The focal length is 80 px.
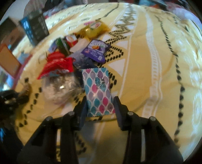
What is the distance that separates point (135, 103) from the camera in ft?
0.356

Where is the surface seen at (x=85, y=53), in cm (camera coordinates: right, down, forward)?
(-2.8, -5.1, 14.4)

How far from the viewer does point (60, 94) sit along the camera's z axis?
116 mm

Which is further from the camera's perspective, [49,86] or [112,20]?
[112,20]

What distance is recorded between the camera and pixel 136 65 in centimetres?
14.2

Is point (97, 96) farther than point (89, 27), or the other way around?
point (89, 27)

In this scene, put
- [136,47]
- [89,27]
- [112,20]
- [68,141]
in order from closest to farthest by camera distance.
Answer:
[68,141], [136,47], [89,27], [112,20]

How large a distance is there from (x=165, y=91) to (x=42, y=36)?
504 mm

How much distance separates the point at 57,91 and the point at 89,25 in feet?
0.664

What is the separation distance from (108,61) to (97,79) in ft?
0.194

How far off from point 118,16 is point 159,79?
372 mm

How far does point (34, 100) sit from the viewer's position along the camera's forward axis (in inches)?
5.23

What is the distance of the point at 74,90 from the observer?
124 millimetres

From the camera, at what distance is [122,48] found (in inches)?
6.70

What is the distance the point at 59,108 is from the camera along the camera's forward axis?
4.71 inches

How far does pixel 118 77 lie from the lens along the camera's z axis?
0.134 meters

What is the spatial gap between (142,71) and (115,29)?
7.37 inches

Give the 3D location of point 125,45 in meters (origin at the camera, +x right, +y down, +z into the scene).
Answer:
(0.064, -0.087, 0.174)

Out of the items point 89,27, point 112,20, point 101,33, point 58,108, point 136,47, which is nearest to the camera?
point 58,108

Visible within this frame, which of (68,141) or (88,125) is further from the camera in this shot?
(88,125)

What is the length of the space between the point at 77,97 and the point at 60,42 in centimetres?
13.7

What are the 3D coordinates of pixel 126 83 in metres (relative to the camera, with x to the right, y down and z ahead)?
(0.046, 0.006, 0.127)

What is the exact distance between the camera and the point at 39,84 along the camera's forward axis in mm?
153
